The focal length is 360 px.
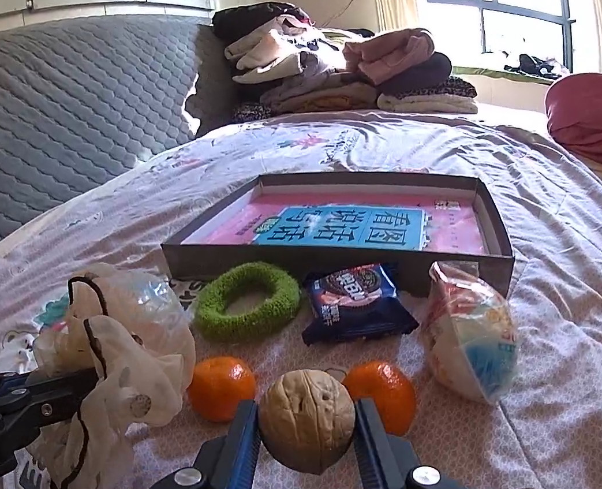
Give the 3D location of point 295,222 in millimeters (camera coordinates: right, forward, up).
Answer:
(-6, 396, 25)

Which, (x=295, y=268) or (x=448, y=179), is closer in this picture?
(x=295, y=268)

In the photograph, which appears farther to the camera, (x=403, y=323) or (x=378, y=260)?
(x=378, y=260)

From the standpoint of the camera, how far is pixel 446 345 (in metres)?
0.156

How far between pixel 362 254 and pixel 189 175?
52.2 centimetres

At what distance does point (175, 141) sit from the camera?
1.154 m

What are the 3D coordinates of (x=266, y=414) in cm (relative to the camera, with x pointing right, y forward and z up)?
(-1.1, 10.1, -5.2)

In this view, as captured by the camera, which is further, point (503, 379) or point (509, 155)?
point (509, 155)

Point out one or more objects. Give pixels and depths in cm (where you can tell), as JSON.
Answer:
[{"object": "grey quilted headboard", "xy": [22, 116]}, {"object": "big bed", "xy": [571, 283], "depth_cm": 23.2}]

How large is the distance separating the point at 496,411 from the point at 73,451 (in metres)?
0.195

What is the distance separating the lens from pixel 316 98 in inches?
53.94

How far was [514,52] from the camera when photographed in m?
2.387

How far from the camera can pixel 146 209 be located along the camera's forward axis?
0.537m

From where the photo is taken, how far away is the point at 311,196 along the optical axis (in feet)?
1.564

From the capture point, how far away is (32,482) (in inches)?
5.42

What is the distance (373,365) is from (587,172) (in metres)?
0.602

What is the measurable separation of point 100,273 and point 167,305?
0.121ft

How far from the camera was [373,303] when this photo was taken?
0.662 feet
